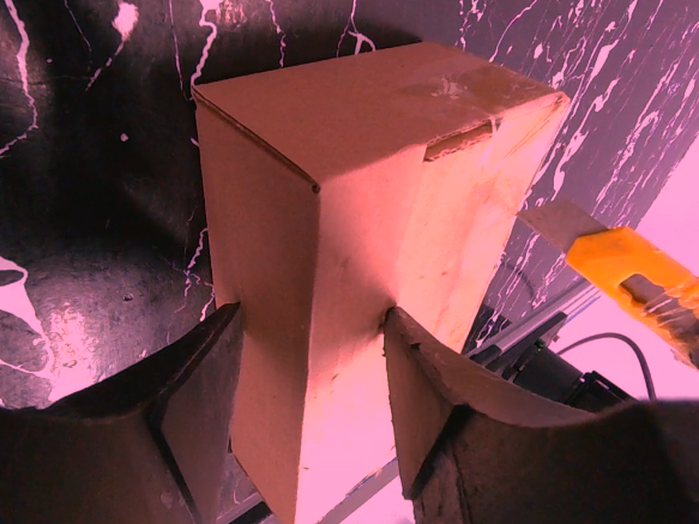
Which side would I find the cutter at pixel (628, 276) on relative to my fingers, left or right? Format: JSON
{"result": "right"}
